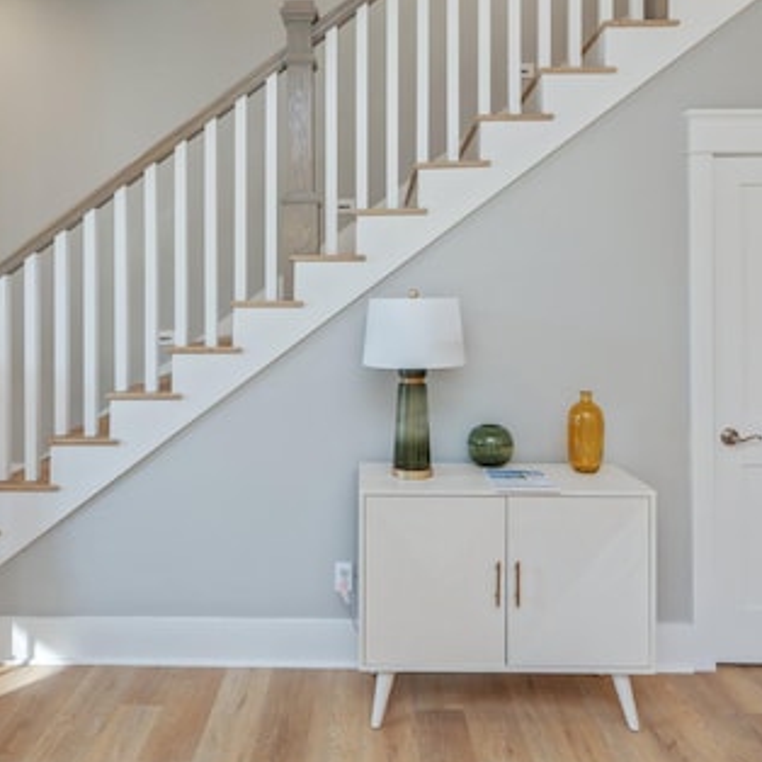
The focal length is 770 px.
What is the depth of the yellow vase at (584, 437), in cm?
285.5
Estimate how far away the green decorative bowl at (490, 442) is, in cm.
293.2
